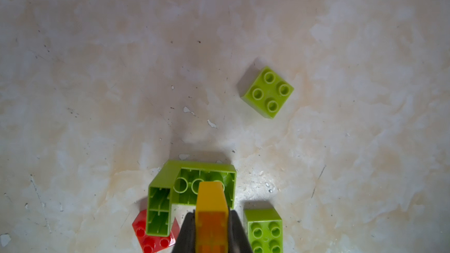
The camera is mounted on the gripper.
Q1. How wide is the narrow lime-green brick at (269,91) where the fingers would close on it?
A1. ~3.2 cm

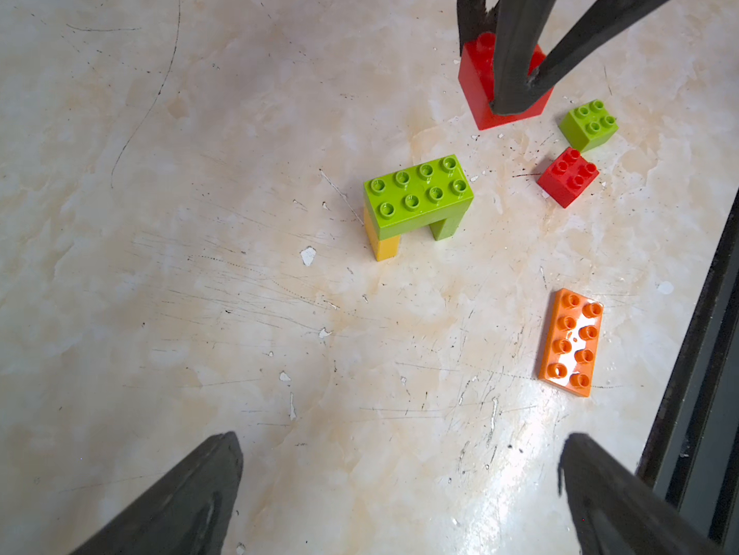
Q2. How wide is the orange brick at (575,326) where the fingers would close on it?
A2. ~3.5 cm

